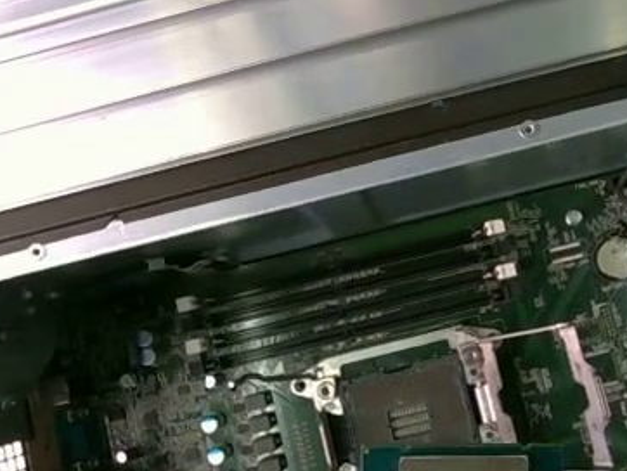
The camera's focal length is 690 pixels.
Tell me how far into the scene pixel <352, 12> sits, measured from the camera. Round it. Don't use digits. Thirty-seven centimetres
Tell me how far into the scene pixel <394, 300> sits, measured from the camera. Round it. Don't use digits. Thirty-three centimetres
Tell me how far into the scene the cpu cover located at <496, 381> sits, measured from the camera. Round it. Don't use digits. Thirty centimetres
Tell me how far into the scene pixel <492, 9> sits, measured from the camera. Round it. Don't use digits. Thirty-six centimetres
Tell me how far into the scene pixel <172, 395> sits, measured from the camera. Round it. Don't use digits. Thirty-four centimetres
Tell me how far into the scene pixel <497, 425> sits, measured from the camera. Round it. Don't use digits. Thirty centimetres
